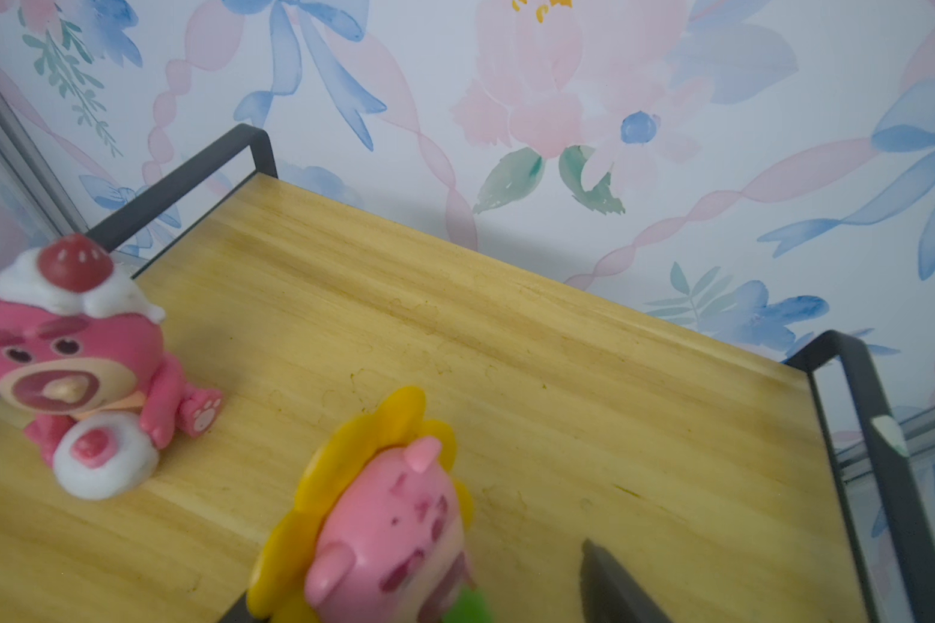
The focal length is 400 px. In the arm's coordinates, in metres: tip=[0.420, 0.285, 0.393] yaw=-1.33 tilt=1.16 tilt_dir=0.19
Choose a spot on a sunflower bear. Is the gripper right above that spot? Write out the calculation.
Sunflower bear: at (391, 557)
Spot straight below the gripper: (439, 568)
Offset right in the picture ≈ -0.012 m
Offset up in the picture ≈ -0.005 m (measured parallel to the ground, though from here the point appears above the landing spot)
Picture right, in the arm's axes = (cos(yaw), sin(yaw)) = (cos(-1.33), sin(-1.33)) = (0.238, -0.971)
Picture up, in the arm's axes = (-sin(yaw), cos(yaw)) = (0.971, 0.238)
Move = offset right × picture right + offset up × picture up = -0.012 × (0.238, -0.971) + (-0.005) × (0.971, 0.238) = (-0.008, 0.010) m
Target = tip + move = (0.420, 0.285) + (-0.008, 0.010) = (0.412, 0.295) m
Distance to move = √((-0.008)² + 0.010²) = 0.013 m
Lined up (within 0.02 m)? 0.013 < 0.02, so yes
